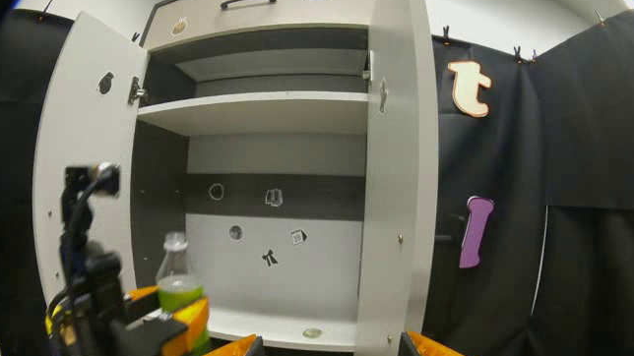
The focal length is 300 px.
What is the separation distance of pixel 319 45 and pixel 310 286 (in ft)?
2.212

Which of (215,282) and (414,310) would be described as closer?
(414,310)

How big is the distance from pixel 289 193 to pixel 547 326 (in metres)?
1.137

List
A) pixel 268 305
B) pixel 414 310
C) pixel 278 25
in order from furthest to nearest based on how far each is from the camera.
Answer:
pixel 268 305, pixel 278 25, pixel 414 310

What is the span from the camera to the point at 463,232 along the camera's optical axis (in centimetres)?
93.4

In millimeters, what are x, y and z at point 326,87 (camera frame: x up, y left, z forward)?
(278, -22, 753)

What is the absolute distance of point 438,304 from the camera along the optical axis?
909 millimetres

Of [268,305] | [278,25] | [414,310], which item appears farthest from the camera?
[268,305]

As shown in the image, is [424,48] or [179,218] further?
[179,218]

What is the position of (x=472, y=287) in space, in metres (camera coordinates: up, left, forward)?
(-0.426, -0.571, 0.907)

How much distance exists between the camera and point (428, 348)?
109 millimetres

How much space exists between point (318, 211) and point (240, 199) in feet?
0.694

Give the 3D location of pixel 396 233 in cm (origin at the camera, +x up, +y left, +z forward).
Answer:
(-5.4, -7.0, 25.3)

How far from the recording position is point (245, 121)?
631 millimetres

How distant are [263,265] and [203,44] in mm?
650

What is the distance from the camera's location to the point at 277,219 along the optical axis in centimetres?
76.9

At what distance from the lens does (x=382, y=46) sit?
13.87 inches

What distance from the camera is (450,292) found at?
0.912 meters

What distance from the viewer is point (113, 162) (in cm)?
47.2

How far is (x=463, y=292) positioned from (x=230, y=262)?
0.811 m

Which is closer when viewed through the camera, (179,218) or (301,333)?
(301,333)

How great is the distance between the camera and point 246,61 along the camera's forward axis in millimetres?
657

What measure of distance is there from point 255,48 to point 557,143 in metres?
1.118
